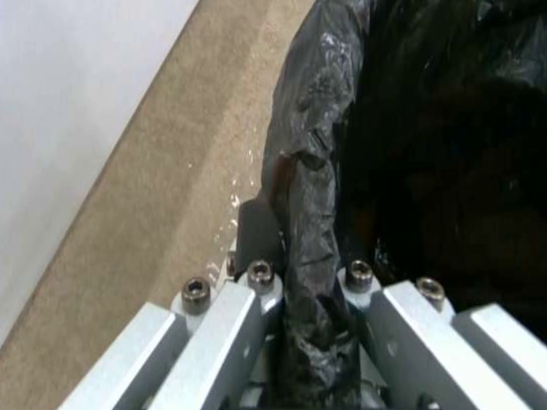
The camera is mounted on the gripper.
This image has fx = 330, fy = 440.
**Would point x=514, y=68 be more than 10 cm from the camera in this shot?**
yes

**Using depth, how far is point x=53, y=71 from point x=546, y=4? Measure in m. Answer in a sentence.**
As the crow flies, point x=53, y=71 to point x=546, y=4 is 0.436 m.

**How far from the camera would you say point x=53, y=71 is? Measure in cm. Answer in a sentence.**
From the viewpoint of this photo, point x=53, y=71 is 36.2 cm away.

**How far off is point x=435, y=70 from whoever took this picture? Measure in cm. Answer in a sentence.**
The distance from the camera to point x=435, y=70 is 16.6 cm.

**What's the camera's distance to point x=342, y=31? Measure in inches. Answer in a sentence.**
From the lens, point x=342, y=31 is about 4.5 in away.

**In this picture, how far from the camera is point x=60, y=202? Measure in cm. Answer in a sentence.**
The z-distance from the camera to point x=60, y=202 is 43.3 cm.

